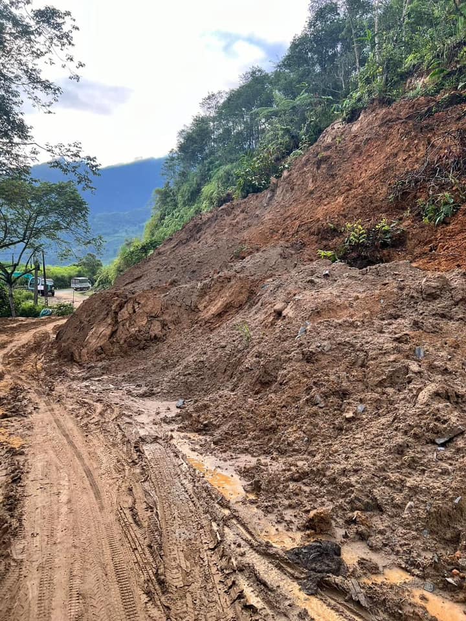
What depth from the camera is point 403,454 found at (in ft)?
11.2

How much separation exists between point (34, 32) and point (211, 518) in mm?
10963

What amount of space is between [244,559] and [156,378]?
15.8ft

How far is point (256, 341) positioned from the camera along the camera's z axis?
6.14 metres

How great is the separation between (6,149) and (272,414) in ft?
33.4

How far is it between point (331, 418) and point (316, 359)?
95cm

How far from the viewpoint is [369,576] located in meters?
2.58

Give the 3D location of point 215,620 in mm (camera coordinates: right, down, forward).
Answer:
(-117, 2029, 2342)

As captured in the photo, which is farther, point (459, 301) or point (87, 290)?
point (87, 290)

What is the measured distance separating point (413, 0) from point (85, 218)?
15.5m

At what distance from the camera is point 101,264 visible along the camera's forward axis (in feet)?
88.6

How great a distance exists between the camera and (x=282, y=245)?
9.55 metres

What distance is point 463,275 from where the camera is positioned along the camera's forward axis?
531 cm

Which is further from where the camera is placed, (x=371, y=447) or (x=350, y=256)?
(x=350, y=256)

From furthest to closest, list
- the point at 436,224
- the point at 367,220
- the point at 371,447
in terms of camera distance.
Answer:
the point at 367,220 → the point at 436,224 → the point at 371,447

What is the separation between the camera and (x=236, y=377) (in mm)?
5820

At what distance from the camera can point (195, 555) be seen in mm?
2891

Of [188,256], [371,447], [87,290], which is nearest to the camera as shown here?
[371,447]

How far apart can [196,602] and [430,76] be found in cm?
1252

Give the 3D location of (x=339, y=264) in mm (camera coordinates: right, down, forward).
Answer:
(2194, -954, 7367)

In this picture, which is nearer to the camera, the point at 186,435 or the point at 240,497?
the point at 240,497

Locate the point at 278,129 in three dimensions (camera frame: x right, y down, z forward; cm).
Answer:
(225, -893, 1759)

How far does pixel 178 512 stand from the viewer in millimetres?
3434
